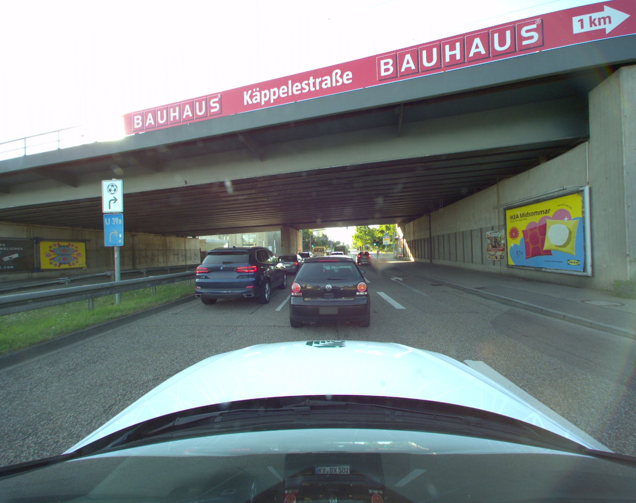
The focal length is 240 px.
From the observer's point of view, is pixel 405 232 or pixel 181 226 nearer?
pixel 181 226

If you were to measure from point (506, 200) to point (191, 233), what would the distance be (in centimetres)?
4038

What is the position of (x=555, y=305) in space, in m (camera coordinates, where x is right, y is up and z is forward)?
(5.68, -1.33, 5.80)

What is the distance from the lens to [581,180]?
7574 millimetres

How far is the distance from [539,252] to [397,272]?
29.0 ft

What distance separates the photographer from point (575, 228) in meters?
7.71

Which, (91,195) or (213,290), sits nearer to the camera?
(213,290)

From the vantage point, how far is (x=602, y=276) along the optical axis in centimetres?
705

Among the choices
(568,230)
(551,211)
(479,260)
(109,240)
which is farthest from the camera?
(109,240)

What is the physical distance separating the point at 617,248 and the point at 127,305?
13.5 m

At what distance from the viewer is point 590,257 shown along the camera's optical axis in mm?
7363

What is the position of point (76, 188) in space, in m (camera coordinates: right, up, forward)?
(-14.57, 3.62, 14.12)

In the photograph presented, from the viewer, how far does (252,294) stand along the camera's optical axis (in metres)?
6.63

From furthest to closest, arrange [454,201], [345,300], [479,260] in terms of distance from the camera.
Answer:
[454,201] > [479,260] > [345,300]

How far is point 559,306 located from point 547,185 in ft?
18.4

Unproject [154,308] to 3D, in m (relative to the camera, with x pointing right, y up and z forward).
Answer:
(-4.45, -1.53, 6.33)

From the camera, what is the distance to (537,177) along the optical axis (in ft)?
30.7

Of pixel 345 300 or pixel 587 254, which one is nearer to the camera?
pixel 345 300

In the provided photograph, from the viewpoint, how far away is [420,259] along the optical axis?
24727 millimetres

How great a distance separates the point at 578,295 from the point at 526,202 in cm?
466

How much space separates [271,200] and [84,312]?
11.9 meters

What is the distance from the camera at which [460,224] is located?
52.0 feet

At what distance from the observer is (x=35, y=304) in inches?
165
